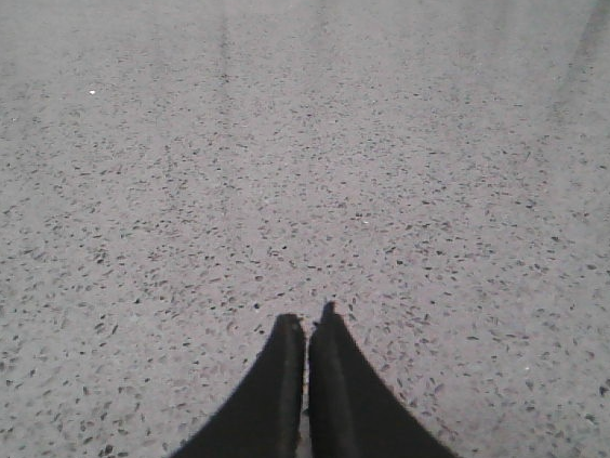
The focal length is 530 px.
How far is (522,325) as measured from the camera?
180 mm

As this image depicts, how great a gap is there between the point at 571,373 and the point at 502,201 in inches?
3.58

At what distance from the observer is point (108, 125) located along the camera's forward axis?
0.293 meters

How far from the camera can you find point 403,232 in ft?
0.721

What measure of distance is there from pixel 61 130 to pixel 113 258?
0.118m

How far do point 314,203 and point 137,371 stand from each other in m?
0.104

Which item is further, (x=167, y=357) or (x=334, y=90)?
(x=334, y=90)

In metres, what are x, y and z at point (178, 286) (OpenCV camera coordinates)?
(-0.045, 0.020, 0.194)

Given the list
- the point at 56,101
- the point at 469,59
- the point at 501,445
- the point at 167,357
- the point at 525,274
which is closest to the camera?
the point at 501,445

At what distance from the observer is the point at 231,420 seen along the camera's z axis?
75 mm

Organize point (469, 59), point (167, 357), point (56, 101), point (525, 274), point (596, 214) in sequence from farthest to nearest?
point (469, 59)
point (56, 101)
point (596, 214)
point (525, 274)
point (167, 357)

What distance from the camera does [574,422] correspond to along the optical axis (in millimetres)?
153

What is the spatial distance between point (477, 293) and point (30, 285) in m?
0.159

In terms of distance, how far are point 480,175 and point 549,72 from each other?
0.520 feet

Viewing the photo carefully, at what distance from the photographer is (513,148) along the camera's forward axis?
27.5 centimetres

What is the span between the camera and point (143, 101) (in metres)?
0.317

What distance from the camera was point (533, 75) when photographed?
35.7 centimetres

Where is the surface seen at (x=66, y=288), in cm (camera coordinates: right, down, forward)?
(-8.4, 2.1, 19.3)

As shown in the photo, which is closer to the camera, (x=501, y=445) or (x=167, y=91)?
(x=501, y=445)

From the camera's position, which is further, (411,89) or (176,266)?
(411,89)

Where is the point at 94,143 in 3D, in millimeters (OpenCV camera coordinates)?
(-109, -44, 276)

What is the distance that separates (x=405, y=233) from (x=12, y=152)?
7.79 inches

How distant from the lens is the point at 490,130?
291 millimetres
